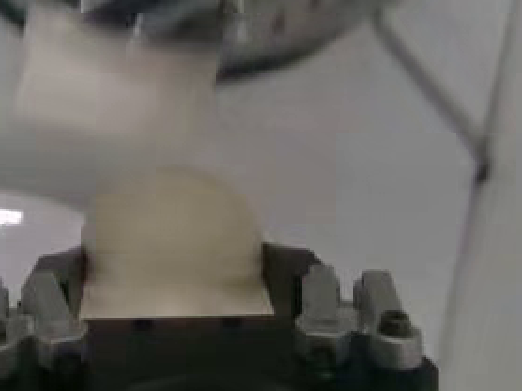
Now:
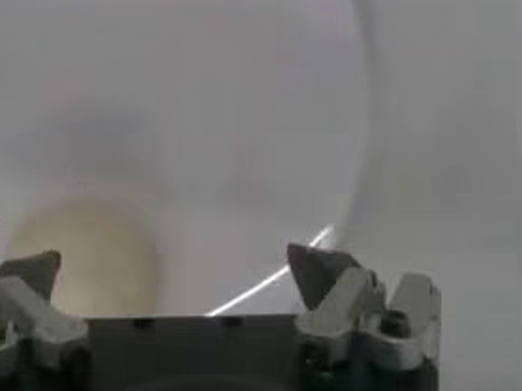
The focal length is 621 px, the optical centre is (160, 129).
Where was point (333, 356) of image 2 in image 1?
on the gripper
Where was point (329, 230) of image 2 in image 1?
out of view
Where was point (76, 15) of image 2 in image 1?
hidden
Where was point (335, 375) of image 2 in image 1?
on the gripper
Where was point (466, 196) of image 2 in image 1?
out of view
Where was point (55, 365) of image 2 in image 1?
on the gripper
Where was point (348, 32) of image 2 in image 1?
out of view
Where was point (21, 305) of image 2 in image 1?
on the gripper
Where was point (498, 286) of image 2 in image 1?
out of view
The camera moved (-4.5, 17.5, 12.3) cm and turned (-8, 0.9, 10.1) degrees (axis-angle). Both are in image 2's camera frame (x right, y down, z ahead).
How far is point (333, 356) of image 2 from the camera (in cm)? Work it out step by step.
Match in image 1: it moves with the camera, so can't triangulate
Depth ≈ 14.6 cm
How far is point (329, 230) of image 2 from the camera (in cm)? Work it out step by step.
Match in image 1: out of view, so can't triangulate
Depth ≈ 35.2 cm
